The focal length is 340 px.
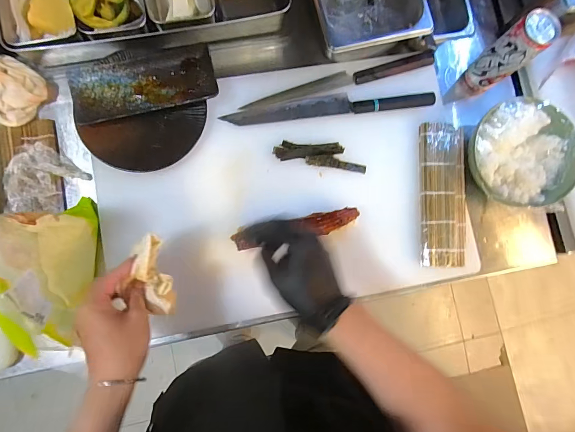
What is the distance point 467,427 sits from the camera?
0.999ft

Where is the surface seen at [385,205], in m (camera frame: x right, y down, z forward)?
(0.165, -0.017, 0.567)

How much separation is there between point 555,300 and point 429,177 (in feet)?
4.587

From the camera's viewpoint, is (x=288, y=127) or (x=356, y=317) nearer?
(x=356, y=317)

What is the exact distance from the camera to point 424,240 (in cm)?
55.1

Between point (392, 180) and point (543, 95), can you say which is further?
point (543, 95)

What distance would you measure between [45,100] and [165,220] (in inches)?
11.24

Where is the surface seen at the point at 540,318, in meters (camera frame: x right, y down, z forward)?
(1.107, 0.449, 1.472)

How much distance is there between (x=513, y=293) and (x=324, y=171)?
1.336 m

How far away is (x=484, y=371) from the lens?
4.824 feet

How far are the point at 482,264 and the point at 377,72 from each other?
1.242 feet

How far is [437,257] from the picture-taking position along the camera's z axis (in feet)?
1.790

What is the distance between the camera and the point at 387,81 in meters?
0.574

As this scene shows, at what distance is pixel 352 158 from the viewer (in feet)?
1.861

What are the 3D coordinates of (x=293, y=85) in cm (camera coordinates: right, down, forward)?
(1.1, -22.4, 58.1)

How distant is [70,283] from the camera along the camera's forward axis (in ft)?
1.578

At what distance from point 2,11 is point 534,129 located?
0.869 metres

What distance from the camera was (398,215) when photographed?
566 millimetres

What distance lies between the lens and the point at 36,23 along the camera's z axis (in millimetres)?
548

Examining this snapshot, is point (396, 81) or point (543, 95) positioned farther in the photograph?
point (543, 95)

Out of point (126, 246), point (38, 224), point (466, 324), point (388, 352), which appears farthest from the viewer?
point (466, 324)

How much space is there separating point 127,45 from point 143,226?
29.6cm

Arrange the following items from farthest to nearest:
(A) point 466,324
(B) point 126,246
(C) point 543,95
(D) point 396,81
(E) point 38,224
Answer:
(A) point 466,324 > (C) point 543,95 > (D) point 396,81 > (B) point 126,246 > (E) point 38,224
